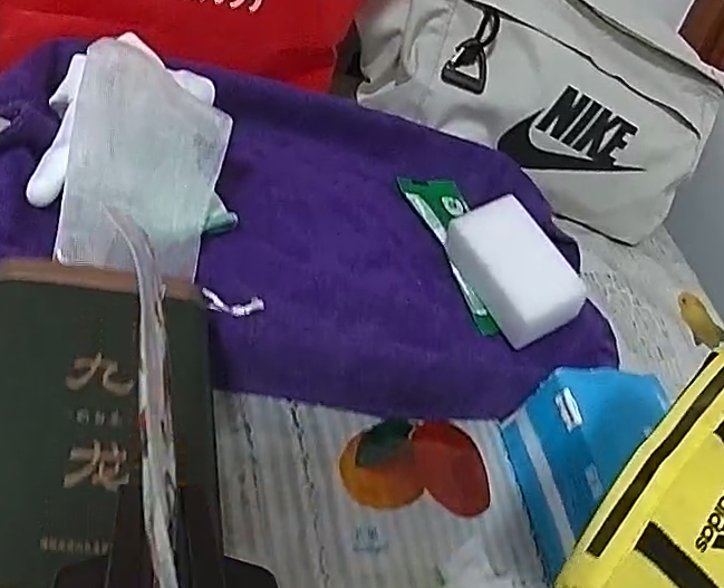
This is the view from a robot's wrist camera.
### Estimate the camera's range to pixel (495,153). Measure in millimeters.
494

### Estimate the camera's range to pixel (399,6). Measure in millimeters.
475

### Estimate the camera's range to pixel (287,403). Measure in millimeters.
307

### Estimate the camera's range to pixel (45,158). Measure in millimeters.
283

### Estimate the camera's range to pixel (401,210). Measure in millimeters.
445

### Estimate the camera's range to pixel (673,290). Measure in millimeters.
585

